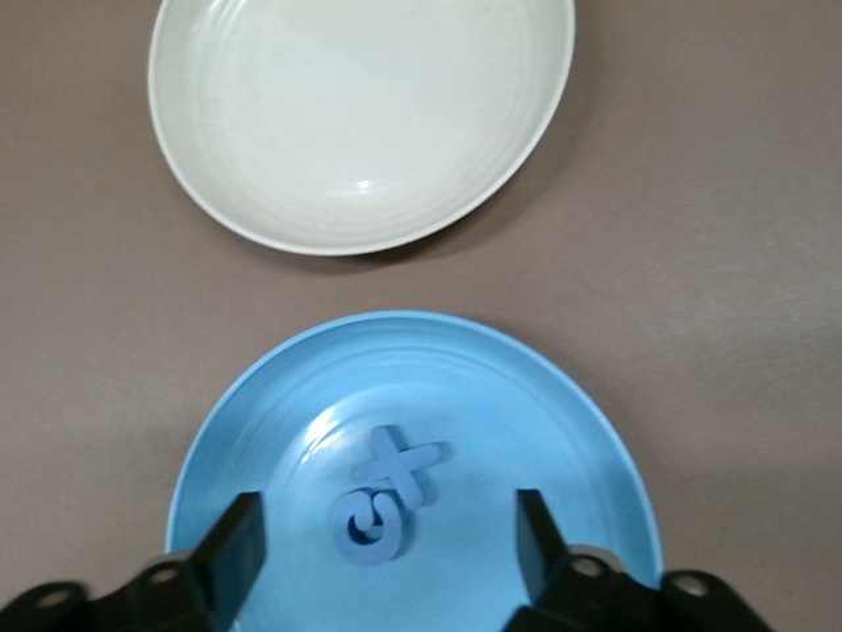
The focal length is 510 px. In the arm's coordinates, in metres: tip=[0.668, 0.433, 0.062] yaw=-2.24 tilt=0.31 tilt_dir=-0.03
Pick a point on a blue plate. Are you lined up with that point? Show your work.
Blue plate: at (387, 433)
Where the gripper would land: (420, 476)
Error right in the image ~ -0.014 m
Error up in the image ~ 0.017 m
Image right, in the arm's axes = (cos(yaw), sin(yaw)) = (cos(-2.24), sin(-2.24)) = (-0.620, -0.784)
Image up, in the arm's axes = (-sin(yaw), cos(yaw)) = (0.784, -0.620)
Move = error right * image right + error up * image up = -0.014 * (-0.620, -0.784) + 0.017 * (0.784, -0.620) = (0.022, 0.000) m
New position = tip + move = (0.668, 0.433) + (0.022, 0.000) = (0.690, 0.433) m
Distance to move = sqrt(0.022**2 + 0.000**2) = 0.022 m
Lined up (within 0.02 m)? 0.022 >= 0.02, so no
